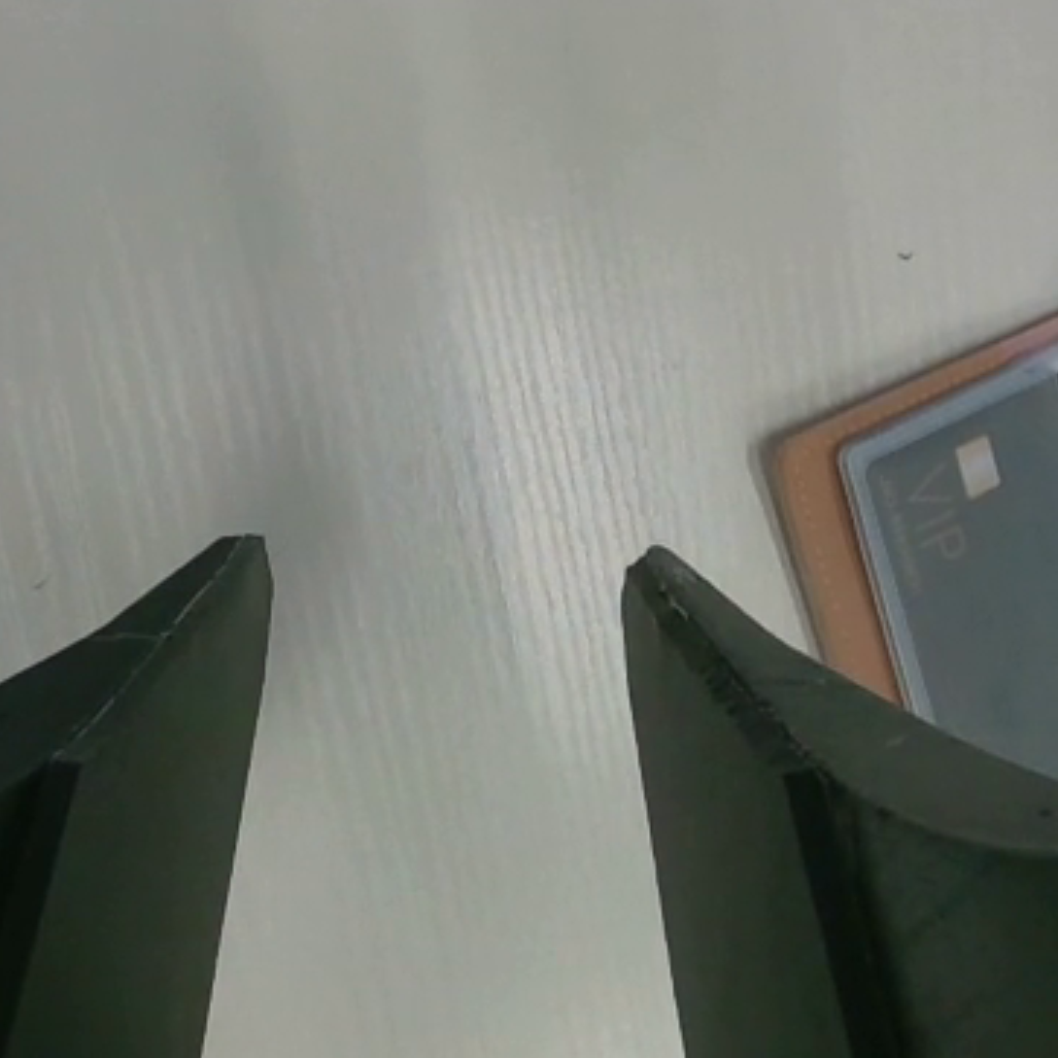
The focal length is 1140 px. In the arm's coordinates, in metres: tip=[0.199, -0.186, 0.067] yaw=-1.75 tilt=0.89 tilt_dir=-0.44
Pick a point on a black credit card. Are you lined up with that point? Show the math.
Black credit card: at (1021, 660)
Going straight down, the gripper lands at: (349, 534)
Gap right in the picture ~ 0.140 m
Gap up in the picture ~ -0.032 m
Picture right, in the arm's axes = (cos(yaw), sin(yaw)) = (cos(-1.75), sin(-1.75)) = (-0.178, -0.984)
Picture up, in the arm's axes = (-sin(yaw), cos(yaw)) = (0.984, -0.178)
Move = gap right * picture right + gap up * picture up = 0.140 * (-0.178, -0.984) + (-0.032) * (0.984, -0.178) = (-0.056, -0.132) m
Target = tip + move = (0.199, -0.186) + (-0.056, -0.132) = (0.143, -0.318) m
Distance to move = sqrt((-0.056)**2 + (-0.132)**2) = 0.143 m
Lined up (within 0.02 m)? 0.143 >= 0.02, so no
